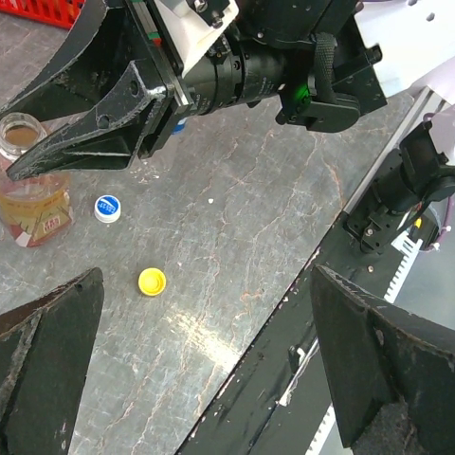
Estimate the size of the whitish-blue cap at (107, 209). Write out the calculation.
Real size ~ 3.2 cm
Edges: (107, 195), (107, 223)
Apparent size = 223 - 195 = 28 px
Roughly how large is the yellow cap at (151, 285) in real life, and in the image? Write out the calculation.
Real size ~ 3.2 cm
Edges: (151, 267), (151, 296)
Apparent size = 296 - 267 = 29 px
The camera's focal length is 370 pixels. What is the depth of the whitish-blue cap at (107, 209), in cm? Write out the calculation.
Distance from the camera = focal length * real size / apparent size = 370 * 3.2 / 28 = 42.3 cm
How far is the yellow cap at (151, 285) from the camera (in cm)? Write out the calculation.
Distance from the camera = focal length * real size / apparent size = 370 * 3.2 / 29 = 40.8 cm
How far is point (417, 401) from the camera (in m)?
0.075
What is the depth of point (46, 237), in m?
0.382
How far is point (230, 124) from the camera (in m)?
0.552
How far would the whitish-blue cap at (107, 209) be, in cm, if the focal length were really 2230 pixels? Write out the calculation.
Distance from the camera = focal length * real size / apparent size = 2230 * 3.2 / 28 = 254.9 cm
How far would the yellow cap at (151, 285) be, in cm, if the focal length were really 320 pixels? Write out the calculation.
Distance from the camera = focal length * real size / apparent size = 320 * 3.2 / 29 = 35.3 cm
